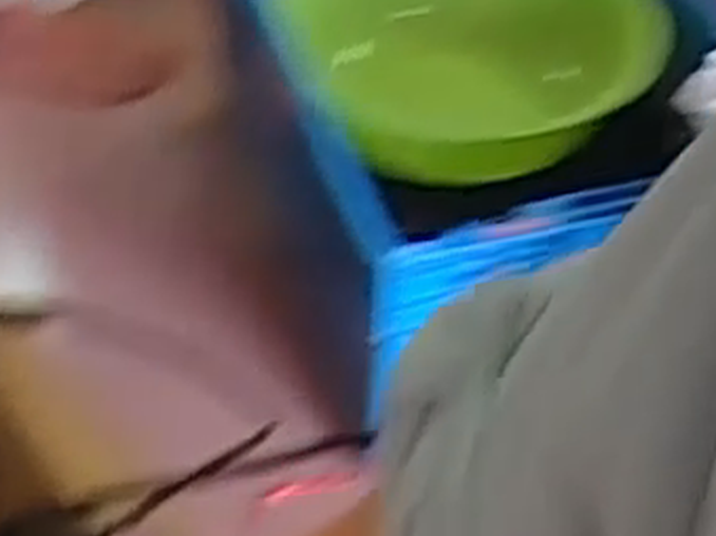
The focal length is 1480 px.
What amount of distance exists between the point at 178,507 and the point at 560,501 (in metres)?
0.317

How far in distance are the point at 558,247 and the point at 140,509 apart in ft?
1.909

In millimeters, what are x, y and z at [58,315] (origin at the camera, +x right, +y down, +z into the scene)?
(-135, 21, 668)

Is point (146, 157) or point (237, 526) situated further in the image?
point (146, 157)

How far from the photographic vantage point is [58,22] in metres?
1.453

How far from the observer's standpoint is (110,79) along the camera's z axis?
1540 millimetres

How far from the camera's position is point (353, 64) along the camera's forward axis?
1409 mm

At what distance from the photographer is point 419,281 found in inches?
42.42

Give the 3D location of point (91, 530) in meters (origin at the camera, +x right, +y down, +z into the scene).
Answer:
(-0.097, 0.096, 0.545)

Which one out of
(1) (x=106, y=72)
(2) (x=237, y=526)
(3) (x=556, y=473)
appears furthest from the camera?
(1) (x=106, y=72)

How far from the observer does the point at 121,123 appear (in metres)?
1.578

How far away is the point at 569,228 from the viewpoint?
3.540 ft

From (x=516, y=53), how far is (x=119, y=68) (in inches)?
16.19

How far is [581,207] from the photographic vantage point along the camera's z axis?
1.083 metres

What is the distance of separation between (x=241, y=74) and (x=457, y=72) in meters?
0.259

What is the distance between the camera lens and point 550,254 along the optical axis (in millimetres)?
1079

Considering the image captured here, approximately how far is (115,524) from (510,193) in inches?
31.30

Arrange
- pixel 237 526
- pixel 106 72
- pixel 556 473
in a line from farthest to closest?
pixel 106 72 → pixel 237 526 → pixel 556 473

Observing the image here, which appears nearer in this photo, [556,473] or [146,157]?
[556,473]

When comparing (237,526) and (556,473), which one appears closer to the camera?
(556,473)

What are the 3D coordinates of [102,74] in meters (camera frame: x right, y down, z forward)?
(-0.266, -0.201, 1.534)

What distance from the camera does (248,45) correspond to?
156.0 centimetres

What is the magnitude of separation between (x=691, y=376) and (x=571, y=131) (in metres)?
1.016
